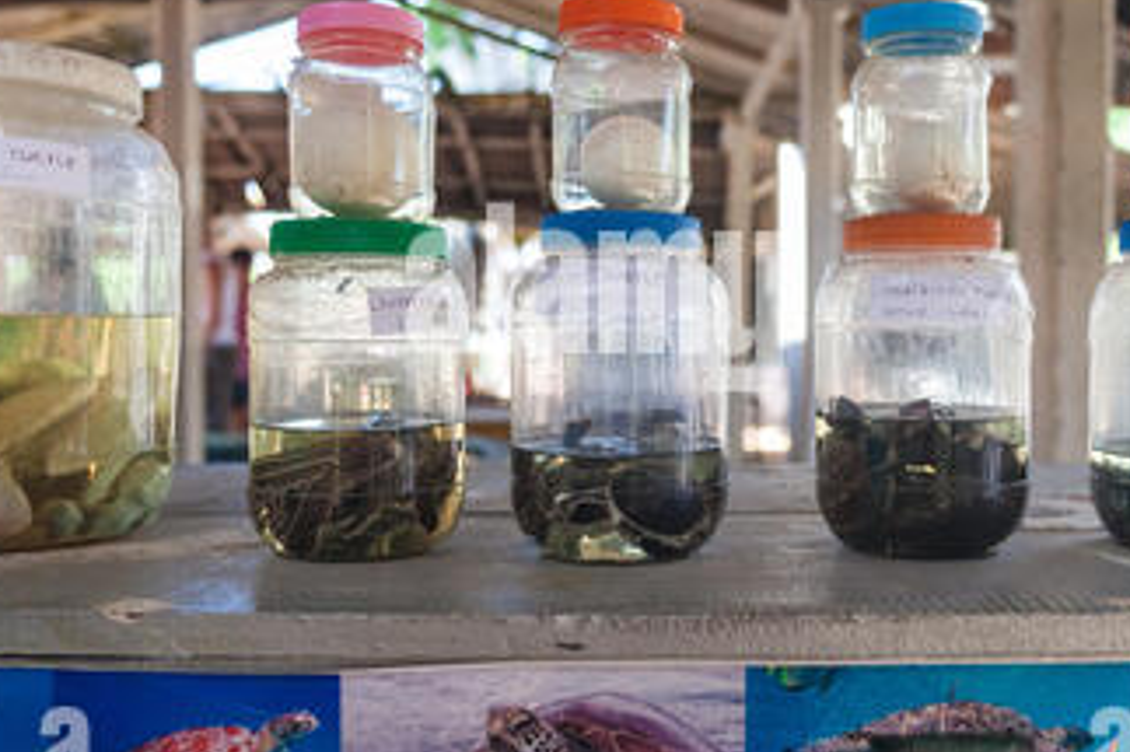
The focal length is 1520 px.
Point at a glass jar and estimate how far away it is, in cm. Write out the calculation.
Position in the image: (12, 302)
Endpoints: (8, 547), (15, 43)
Apparent span = sqrt((15 - 8)^2 + (547 - 43)^2) = 504 px
Actual span ≈ 26.4 cm
Depth = focal length * actual span / apparent span = 1520 * 26.4 / 504 = 79.6 cm
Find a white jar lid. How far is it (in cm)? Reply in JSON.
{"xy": [22, 68], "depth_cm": 79.0}
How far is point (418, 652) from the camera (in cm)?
67.3
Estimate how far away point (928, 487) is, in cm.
77.5
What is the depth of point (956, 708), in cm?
71.3
